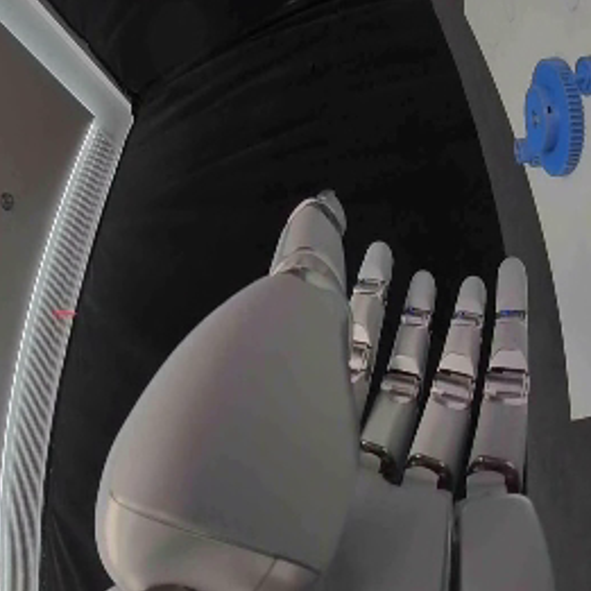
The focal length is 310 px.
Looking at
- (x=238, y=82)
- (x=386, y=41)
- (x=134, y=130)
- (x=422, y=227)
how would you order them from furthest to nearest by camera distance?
(x=134, y=130) → (x=238, y=82) → (x=386, y=41) → (x=422, y=227)

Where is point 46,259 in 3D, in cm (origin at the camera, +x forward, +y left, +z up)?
(112.7, 114.1, 12.2)

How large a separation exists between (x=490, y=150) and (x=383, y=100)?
542mm

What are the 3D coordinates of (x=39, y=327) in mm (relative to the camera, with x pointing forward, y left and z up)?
(1077, 1130, -125)

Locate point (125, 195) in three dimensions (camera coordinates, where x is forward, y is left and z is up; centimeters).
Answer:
(127.4, 79.3, 36.9)

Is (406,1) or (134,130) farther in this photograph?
(134,130)

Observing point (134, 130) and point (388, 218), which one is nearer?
point (388, 218)

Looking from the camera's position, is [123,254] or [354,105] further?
[123,254]

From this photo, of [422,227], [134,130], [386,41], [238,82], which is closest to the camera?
[422,227]

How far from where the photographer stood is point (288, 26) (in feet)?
3.366

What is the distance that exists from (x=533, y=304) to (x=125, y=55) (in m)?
1.834

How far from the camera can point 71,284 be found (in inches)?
48.26

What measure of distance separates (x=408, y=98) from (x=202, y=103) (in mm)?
863

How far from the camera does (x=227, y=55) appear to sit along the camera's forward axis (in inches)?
46.55

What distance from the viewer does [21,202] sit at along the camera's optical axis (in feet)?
3.263

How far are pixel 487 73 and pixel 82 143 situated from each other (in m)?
1.743

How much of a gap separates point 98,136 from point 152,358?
1.168 meters

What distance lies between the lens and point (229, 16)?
1.061 metres

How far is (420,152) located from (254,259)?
45.4 cm

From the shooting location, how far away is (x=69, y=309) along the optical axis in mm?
1210

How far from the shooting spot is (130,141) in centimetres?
144.3

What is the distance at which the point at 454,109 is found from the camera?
620mm

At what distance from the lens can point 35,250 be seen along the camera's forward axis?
42.19 inches
